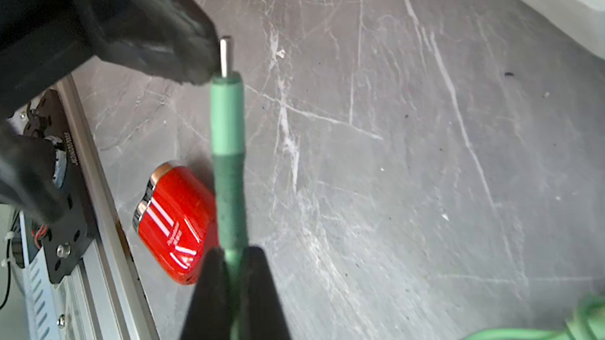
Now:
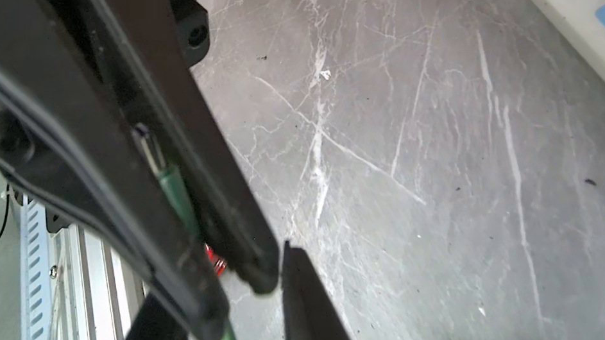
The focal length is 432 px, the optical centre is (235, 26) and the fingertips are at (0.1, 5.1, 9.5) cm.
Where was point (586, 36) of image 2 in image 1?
out of view
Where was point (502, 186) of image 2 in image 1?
[441, 101]
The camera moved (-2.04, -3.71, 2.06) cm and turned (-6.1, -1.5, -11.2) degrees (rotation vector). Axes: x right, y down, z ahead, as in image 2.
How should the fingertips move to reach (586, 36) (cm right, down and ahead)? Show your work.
In image 1: out of view, so can't triangulate
Depth by eye: about 18.0 cm
Right of the camera = (x - centre x) * depth / focal length = (586 - 235) * 18.0 / 432 = 14.6 cm
Down from the camera = (y - centre y) * depth / focal length = (36 - 26) * 18.0 / 432 = 0.4 cm
From the fingertips = (right, down, depth) - fingertips = (14.6, 0.4, 18.0) - (0.1, 5.1, 9.5) = (14.5, -4.7, 8.5) cm
Between the fingers? no
